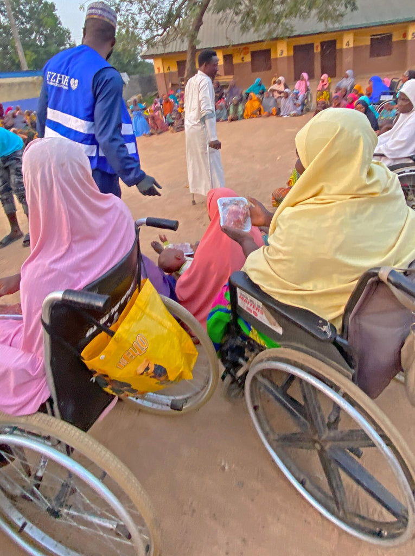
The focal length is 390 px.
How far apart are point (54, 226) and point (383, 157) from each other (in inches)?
143

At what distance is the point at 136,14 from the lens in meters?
15.2

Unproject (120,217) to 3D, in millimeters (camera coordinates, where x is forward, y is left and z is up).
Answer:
(1488, 332, 231)

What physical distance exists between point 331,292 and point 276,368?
0.34m

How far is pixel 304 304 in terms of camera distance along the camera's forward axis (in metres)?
1.43

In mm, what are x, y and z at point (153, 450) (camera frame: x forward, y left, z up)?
(1891, 261, -839)

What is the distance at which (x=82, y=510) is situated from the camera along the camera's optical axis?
4.84ft

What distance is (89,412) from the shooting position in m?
1.47

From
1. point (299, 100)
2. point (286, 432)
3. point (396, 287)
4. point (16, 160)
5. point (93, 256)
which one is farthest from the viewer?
point (299, 100)

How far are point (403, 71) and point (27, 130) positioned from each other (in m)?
16.1

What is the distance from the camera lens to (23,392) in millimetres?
1261

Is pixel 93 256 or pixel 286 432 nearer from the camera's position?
pixel 93 256

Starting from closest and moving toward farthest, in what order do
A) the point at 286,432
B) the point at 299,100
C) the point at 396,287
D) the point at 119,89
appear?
the point at 396,287
the point at 286,432
the point at 119,89
the point at 299,100

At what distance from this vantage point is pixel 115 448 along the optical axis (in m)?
1.92

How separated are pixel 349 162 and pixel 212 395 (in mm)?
1341

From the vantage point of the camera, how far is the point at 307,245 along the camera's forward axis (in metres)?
1.38

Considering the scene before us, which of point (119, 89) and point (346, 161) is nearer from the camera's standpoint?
point (346, 161)

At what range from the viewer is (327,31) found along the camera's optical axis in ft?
57.7

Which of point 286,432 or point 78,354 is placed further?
point 286,432

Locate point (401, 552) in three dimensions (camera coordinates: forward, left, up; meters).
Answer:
(1.41, -0.70, -0.99)

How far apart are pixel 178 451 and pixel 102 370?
0.81 m

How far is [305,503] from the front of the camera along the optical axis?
162cm
